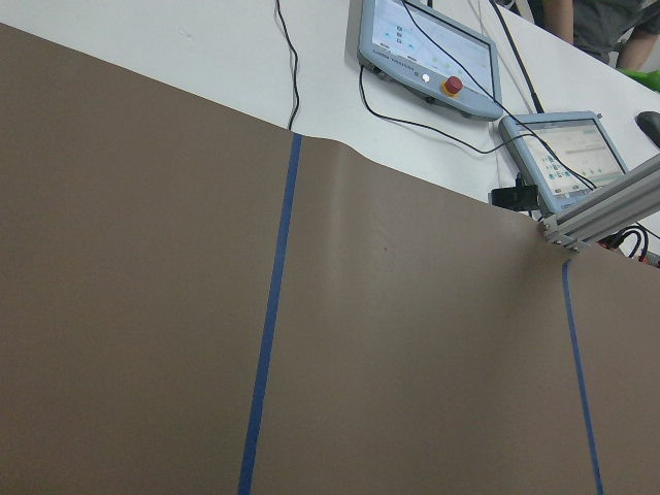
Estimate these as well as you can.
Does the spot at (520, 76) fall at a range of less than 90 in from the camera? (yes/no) yes
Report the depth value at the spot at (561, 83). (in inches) around 42.7 in
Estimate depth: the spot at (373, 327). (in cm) around 48.6 cm
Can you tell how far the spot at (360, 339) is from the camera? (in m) around 0.474 m
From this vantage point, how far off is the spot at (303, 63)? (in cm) around 75.9 cm
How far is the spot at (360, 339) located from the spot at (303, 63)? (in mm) around 483 mm
